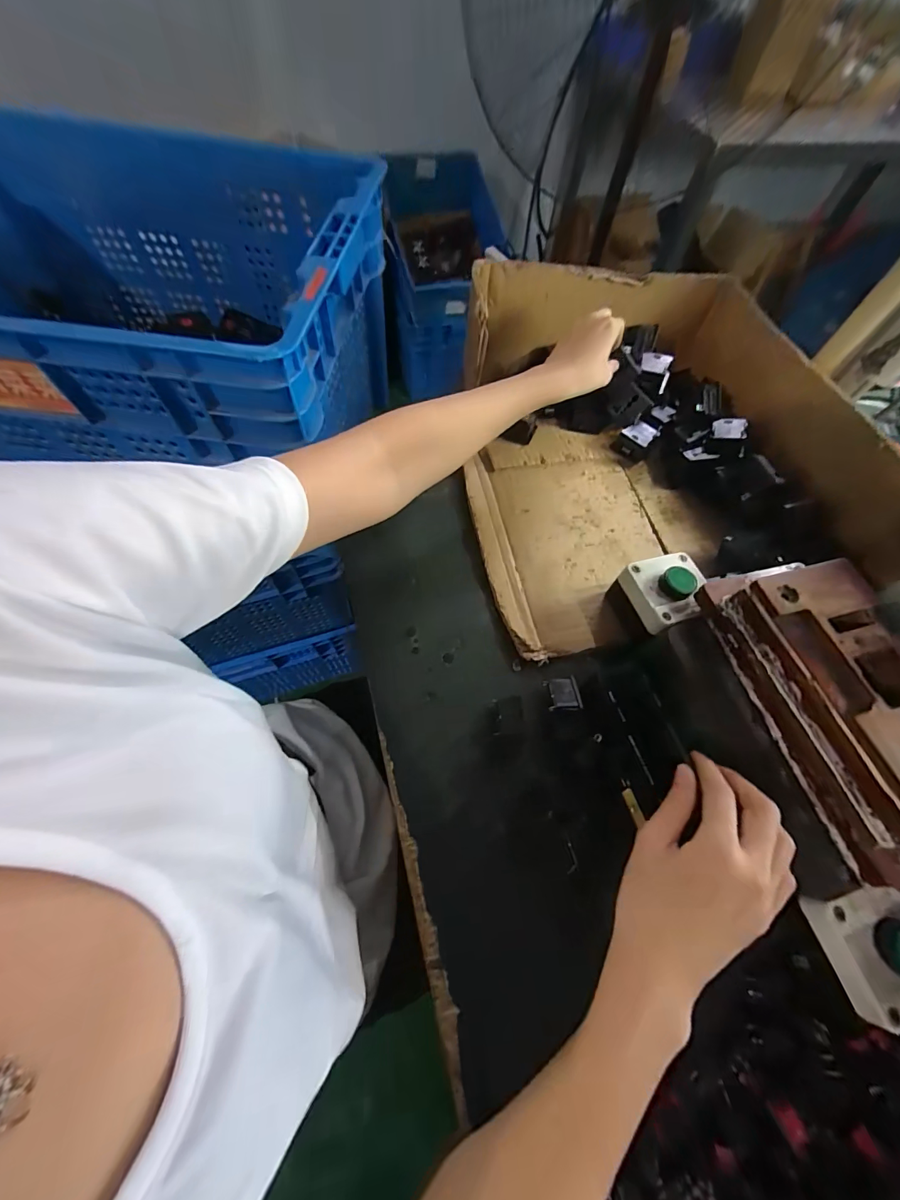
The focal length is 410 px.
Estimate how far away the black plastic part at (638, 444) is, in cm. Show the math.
Edge pixels: (647, 422), (622, 458)
Actual span ≈ 5.4 cm
Apparent span = √((647 − 622)² + (458 − 422)²) = 44 px
Depth = focal length × actual span / apparent span = 410 × 5.4 / 44 = 50.3 cm
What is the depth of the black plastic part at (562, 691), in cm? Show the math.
Edge pixels: (548, 693), (580, 693)
Actual span ≈ 2.8 cm
Apparent span = 580 − 548 = 32 px
Depth = focal length × actual span / apparent span = 410 × 2.8 / 32 = 35.9 cm
